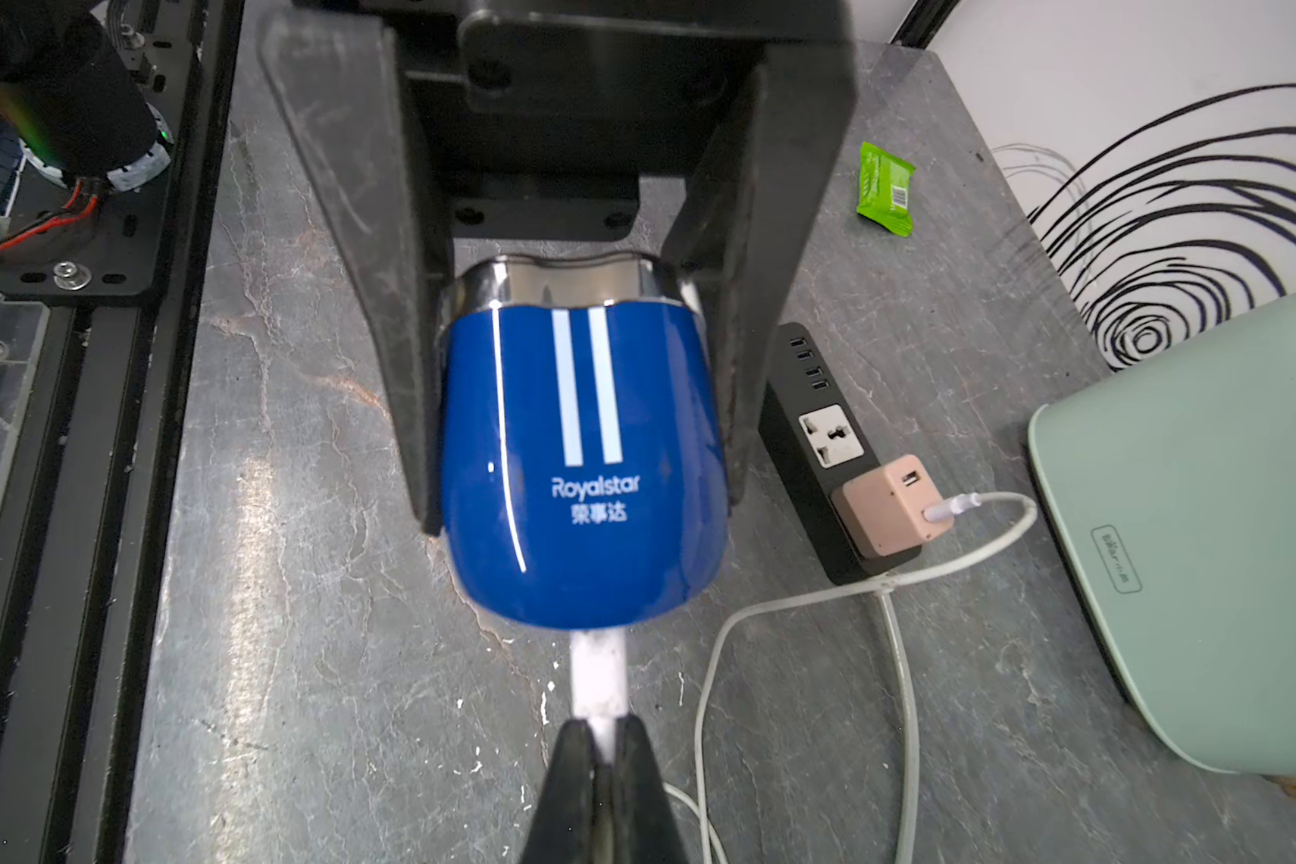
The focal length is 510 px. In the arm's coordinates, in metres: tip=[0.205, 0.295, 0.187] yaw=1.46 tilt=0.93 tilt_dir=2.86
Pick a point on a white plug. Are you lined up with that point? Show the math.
White plug: pixel (599, 670)
Spot straight below the gripper: (524, 723)
Offset right in the picture ≈ -0.002 m
Offset up in the picture ≈ 0.012 m
Picture right, in the arm's axes = (cos(yaw), sin(yaw)) = (cos(1.46), sin(1.46)) = (0.111, 0.994)
Picture up, in the arm's axes = (-sin(yaw), cos(yaw)) = (-0.994, 0.111)
Move = offset right · picture right + offset up · picture up = -0.002 · (0.111, 0.994) + 0.012 · (-0.994, 0.111) = (-0.012, -0.001) m
New position = tip + move = (0.205, 0.295) + (-0.012, -0.001) = (0.193, 0.294) m
Length of the move = √((-0.012)² + (-0.001)²) = 0.012 m
Lined up (within 0.02 m)? 0.012 < 0.02, so yes
